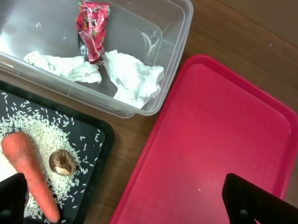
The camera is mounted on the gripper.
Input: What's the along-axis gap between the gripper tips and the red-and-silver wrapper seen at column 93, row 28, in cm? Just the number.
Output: 30.0
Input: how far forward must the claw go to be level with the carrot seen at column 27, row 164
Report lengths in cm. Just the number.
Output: 14.9
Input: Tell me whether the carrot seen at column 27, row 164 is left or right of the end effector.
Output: left
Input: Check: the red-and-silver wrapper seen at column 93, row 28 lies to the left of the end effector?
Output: Yes.
